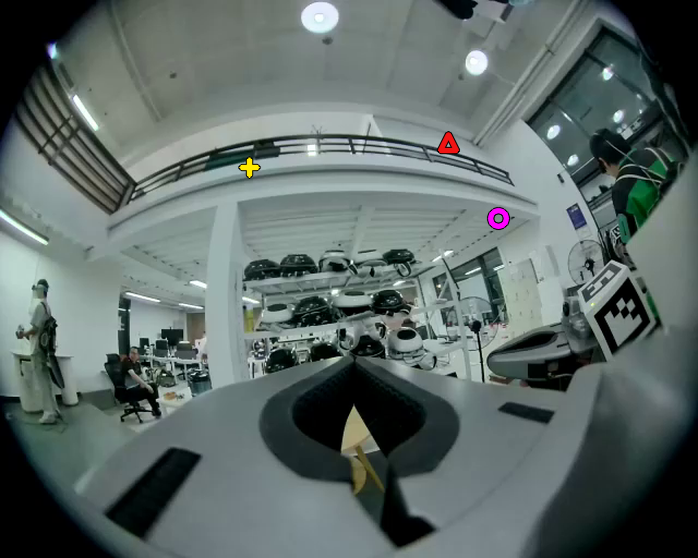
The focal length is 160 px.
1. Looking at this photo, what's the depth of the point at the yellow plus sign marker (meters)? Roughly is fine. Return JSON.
{"result_m": 1.3}
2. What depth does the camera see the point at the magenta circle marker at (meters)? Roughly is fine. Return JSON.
{"result_m": 2.8}
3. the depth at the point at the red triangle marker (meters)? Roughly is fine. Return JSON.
{"result_m": 2.8}
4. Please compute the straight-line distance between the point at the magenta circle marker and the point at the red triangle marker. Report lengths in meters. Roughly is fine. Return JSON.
{"result_m": 2.0}
